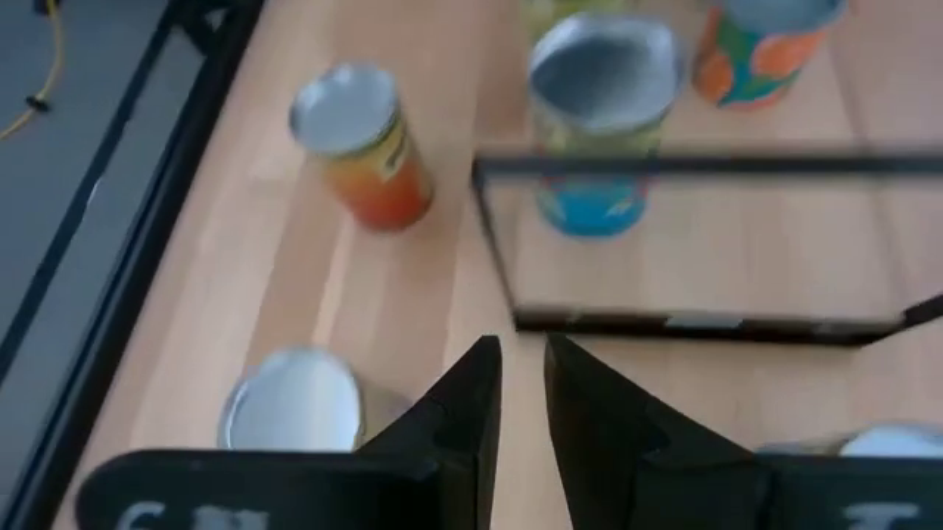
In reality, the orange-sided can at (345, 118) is 5.7 cm wide.
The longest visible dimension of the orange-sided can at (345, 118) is 11.2 cm.
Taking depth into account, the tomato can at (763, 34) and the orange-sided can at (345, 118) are 23.6 cm apart.
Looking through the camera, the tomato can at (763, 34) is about 25.4 cm away.
